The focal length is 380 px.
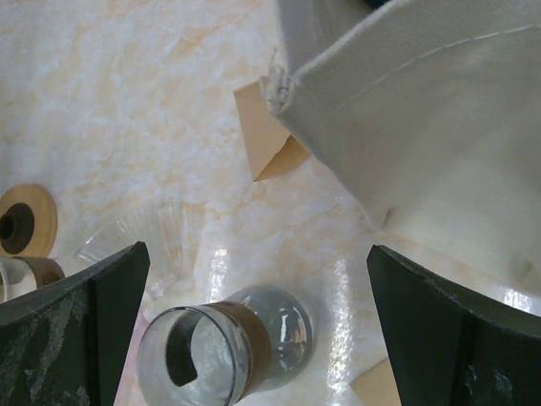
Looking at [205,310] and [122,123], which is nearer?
[205,310]

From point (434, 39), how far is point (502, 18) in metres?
0.015

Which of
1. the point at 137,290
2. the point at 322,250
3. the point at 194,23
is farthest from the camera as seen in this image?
the point at 194,23

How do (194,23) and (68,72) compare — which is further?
(68,72)

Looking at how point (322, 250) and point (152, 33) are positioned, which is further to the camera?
point (152, 33)

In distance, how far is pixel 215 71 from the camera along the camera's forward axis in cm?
41.5

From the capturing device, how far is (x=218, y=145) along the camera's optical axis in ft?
1.305

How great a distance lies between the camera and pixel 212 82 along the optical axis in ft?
1.357

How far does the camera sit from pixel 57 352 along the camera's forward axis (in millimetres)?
84

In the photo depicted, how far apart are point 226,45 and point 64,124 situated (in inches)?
9.98

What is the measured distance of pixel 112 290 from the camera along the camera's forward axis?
0.113m

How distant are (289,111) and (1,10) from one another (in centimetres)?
74.0

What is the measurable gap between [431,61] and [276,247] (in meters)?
0.265

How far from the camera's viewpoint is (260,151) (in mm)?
344

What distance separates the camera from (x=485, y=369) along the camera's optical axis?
0.242ft

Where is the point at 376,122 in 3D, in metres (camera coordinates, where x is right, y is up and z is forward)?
(0.036, 0.027, 0.127)

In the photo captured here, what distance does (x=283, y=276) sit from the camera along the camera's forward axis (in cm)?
34.7

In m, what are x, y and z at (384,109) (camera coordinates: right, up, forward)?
(0.037, 0.030, 0.121)

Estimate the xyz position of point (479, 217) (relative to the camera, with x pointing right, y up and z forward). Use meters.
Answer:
(0.144, -0.010, 0.256)

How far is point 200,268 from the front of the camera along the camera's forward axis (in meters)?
0.382

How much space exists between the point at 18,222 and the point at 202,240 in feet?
0.894

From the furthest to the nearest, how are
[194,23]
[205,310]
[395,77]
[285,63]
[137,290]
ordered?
[194,23], [205,310], [137,290], [395,77], [285,63]

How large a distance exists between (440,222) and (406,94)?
0.639 feet
